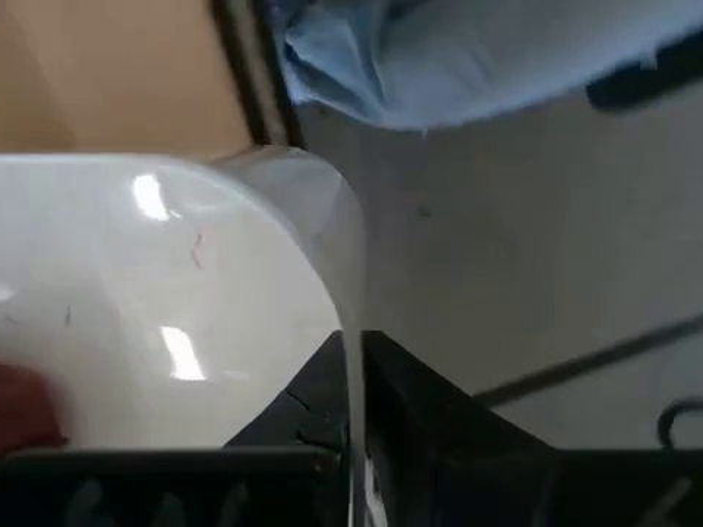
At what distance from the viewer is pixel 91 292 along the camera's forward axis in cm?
14.9

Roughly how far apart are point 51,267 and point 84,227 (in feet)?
0.062

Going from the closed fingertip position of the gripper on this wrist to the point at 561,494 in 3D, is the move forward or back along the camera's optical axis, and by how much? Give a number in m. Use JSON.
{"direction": "back", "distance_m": 0.073}

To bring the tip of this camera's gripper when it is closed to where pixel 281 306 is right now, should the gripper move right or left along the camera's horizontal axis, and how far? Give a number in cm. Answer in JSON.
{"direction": "left", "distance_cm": 2.3}

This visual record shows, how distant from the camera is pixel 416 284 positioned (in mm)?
775

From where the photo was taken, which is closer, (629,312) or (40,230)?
(40,230)

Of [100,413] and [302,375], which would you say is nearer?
[302,375]

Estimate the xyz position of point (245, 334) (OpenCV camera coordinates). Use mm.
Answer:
(-34, 22, 148)

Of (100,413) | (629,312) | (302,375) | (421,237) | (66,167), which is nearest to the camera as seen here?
(302,375)

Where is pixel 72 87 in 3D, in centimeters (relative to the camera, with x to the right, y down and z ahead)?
(-10.0, -6.3, 16.2)

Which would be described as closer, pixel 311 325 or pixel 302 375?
pixel 302 375

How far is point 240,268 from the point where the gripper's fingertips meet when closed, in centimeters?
5.2

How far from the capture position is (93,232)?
143 mm

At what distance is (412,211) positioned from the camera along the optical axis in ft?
2.410

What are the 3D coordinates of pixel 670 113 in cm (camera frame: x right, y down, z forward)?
(50.6, -23.9, 79.3)

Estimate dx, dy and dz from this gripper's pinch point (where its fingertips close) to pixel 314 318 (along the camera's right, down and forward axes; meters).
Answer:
(-0.013, -0.003, 0.034)

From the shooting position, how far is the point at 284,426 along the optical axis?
0.205 feet

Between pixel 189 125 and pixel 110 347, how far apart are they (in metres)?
0.087

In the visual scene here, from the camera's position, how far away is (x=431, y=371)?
8.4 cm

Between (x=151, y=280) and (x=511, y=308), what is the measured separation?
2.531ft

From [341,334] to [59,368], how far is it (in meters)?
0.115

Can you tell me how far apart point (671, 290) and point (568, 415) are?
0.980 ft

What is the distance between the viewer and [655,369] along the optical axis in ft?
3.187

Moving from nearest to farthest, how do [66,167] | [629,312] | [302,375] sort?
[302,375] < [66,167] < [629,312]

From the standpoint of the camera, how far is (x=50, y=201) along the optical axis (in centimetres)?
14.1

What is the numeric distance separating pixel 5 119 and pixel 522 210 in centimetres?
73.9

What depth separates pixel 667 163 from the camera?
0.822 m
